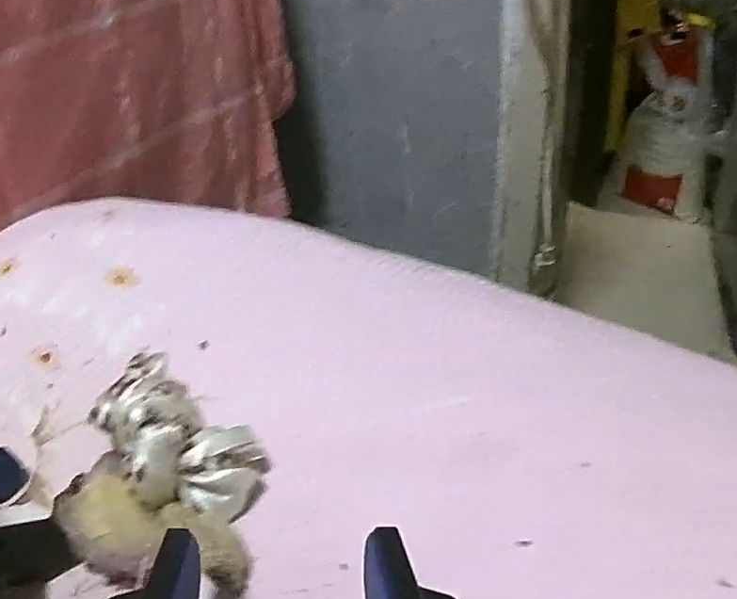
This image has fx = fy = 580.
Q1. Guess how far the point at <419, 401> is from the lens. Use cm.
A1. about 17.8 cm

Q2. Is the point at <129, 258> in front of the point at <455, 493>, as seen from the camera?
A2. no

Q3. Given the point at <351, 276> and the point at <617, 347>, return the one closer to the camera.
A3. the point at <617, 347>

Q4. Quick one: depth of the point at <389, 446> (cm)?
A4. about 16.4 cm

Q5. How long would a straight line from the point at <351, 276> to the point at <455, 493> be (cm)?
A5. about 11.0 cm

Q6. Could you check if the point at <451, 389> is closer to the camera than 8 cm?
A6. no

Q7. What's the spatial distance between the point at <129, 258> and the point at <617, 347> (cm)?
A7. about 20.5 cm

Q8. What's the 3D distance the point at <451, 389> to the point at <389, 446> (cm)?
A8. about 3.1 cm

